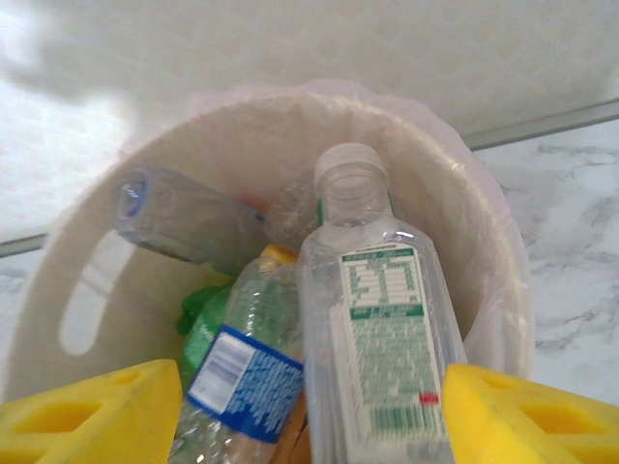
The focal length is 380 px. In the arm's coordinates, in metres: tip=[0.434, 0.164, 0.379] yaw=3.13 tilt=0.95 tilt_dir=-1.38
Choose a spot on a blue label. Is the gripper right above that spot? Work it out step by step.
Blue label: at (243, 378)
Spot straight below the gripper: (357, 403)
Gap right in the picture: about -0.060 m
Gap up in the picture: about 0.013 m
Picture right, in the arm's axes = (cos(yaw), sin(yaw)) = (cos(3.13), sin(3.13)) = (-1.000, 0.012)
Picture up, in the arm's axes = (-sin(yaw), cos(yaw)) = (-0.012, -1.000)
Move = gap right * picture right + gap up * picture up = -0.060 * (-1.000, 0.012) + 0.013 * (-0.012, -1.000) = (0.060, -0.014) m
Goal = tip + move = (0.434, 0.164) + (0.060, -0.014) = (0.494, 0.150) m
Distance to move = sqrt(0.060^2 + (-0.014)^2) = 0.062 m
Lined up (within 0.02 m)? 0.062 >= 0.02, so no
